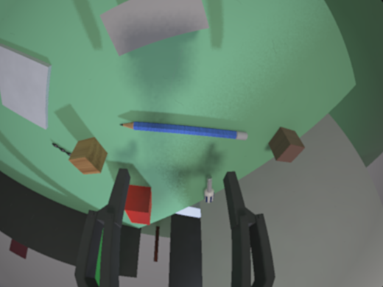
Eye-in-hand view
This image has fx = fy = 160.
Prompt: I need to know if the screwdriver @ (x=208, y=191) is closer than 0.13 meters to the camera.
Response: No

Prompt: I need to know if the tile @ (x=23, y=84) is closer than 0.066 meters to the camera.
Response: No

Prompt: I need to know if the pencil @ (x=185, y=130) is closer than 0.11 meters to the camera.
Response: No

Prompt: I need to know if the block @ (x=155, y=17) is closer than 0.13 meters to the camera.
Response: Yes

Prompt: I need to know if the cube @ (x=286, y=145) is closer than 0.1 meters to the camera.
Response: No

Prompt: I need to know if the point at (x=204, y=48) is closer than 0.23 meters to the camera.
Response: Yes

